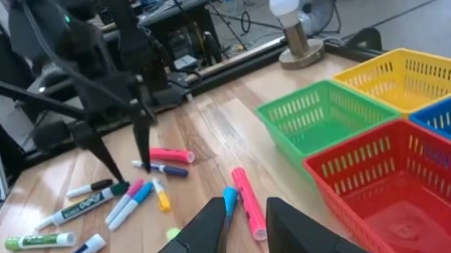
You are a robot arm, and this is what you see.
<question>From the camera's view, to sweep the yellow-capped marker @ (165, 204) away from the gripper, do you sweep to the left? Format: JSON</question>
<answer>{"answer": "yes"}</answer>
<question>If the pink-tipped marker @ (136, 186) were pushed farther away from the gripper in the camera view, which side of the gripper would it end up on, right or left? Format: JSON</question>
<answer>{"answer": "left"}</answer>
<question>For the quickest grab of the red basket @ (432, 206), should the gripper parked at the left or right edge of the picture be used? Format: JSON</question>
<answer>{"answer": "right"}</answer>
